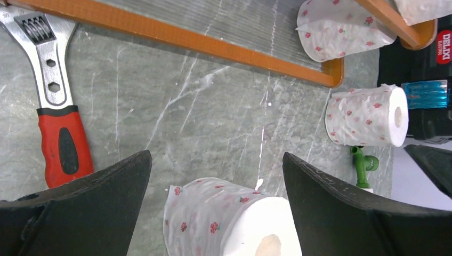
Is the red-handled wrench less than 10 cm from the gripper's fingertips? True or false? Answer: False.
